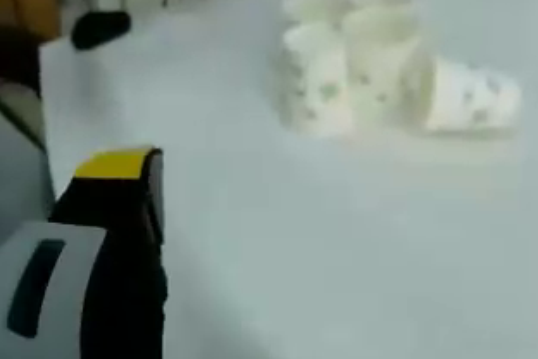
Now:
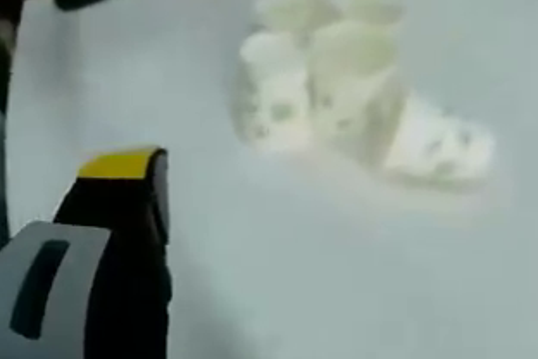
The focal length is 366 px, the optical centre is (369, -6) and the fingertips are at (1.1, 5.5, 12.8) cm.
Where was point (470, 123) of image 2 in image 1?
[496, 73]
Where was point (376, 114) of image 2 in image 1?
[407, 87]
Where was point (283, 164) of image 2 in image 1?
[332, 142]
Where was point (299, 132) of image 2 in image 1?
[343, 110]
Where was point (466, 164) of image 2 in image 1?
[498, 112]
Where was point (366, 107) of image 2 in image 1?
[398, 81]
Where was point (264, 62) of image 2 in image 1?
[307, 48]
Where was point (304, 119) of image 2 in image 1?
[346, 98]
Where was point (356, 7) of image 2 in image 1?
out of view
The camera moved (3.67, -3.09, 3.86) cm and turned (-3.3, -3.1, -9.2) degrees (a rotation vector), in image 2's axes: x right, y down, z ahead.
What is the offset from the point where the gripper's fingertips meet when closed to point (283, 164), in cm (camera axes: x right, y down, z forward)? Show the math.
In image 1: (332, 142)
Lens distortion: too large to triangulate
Depth by eye: about 26.9 cm
Right of the camera: about -7.0 cm
Down from the camera: about 13.8 cm
Offset = (right, down, depth) - fingertips = (-7.0, 13.8, 26.9) - (1.1, 5.5, 12.8) = (-8.1, 8.3, 14.1) cm
Between the fingers? no
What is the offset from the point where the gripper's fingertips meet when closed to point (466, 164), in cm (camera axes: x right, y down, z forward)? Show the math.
In image 1: (498, 112)
Lens distortion: too large to triangulate
Depth by eye: about 26.0 cm
Right of the camera: about 7.6 cm
Down from the camera: about 13.4 cm
Offset = (right, down, depth) - fingertips = (7.6, 13.4, 26.0) - (1.1, 5.5, 12.8) = (6.5, 7.9, 13.2) cm
Between the fingers? no
